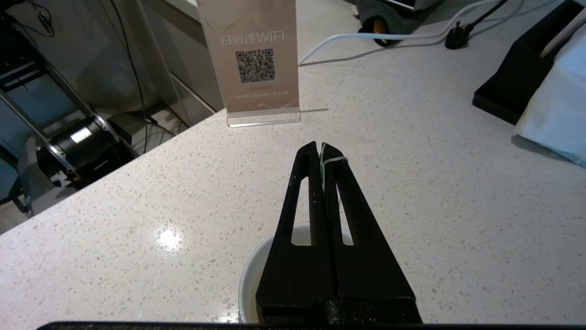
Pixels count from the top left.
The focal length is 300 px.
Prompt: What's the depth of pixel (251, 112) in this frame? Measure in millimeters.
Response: 404 mm.

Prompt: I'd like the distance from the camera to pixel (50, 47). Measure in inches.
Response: 45.3 in.

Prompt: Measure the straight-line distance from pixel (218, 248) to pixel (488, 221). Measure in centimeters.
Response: 27.7 cm.

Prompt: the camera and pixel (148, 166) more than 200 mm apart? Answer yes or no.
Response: Yes.

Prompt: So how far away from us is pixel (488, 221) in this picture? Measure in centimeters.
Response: 30.4 cm.

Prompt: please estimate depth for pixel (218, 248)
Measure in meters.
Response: 0.297 m.

